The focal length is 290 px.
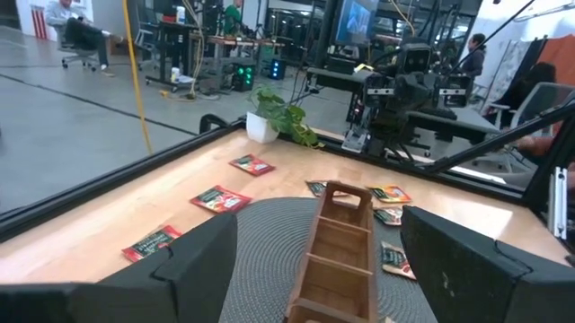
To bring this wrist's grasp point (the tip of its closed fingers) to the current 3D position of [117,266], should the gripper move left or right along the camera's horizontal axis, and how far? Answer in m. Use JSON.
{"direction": "left", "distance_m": 0.197}

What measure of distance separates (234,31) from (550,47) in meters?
3.984

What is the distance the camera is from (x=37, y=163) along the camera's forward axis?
1.962 m

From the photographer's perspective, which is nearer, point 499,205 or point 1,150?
point 499,205

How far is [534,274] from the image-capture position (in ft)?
0.186

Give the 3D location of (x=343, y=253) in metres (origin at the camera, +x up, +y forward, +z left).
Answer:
(-0.115, 0.377, -0.070)

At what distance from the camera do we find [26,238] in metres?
0.326

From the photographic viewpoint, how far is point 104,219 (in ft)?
1.238

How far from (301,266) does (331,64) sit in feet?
3.605

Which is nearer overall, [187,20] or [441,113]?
[441,113]

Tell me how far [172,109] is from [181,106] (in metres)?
0.200

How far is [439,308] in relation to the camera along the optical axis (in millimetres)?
82

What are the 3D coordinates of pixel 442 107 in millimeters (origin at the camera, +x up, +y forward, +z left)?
(107, 538, -284)

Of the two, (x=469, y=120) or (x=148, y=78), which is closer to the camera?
(x=469, y=120)

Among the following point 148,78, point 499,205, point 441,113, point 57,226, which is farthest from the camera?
point 148,78

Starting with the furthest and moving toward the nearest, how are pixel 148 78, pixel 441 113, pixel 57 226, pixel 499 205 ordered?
1. pixel 148 78
2. pixel 441 113
3. pixel 499 205
4. pixel 57 226

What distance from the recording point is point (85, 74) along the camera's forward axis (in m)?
4.402

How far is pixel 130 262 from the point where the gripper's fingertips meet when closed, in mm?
295

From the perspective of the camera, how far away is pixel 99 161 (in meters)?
2.129

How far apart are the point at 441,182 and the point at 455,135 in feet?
1.841

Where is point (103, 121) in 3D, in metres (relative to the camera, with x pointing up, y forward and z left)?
(0.426, 2.848, 1.838)

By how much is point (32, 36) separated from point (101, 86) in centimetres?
263.0

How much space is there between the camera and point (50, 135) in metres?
2.371

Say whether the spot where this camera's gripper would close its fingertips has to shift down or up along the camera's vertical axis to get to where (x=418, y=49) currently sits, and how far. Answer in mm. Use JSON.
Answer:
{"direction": "up", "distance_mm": 226}

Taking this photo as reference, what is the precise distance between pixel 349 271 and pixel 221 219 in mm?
243

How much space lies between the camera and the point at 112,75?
4567mm

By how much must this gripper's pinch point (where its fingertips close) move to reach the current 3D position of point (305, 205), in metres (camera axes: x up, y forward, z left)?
(-0.050, 0.380, -0.015)
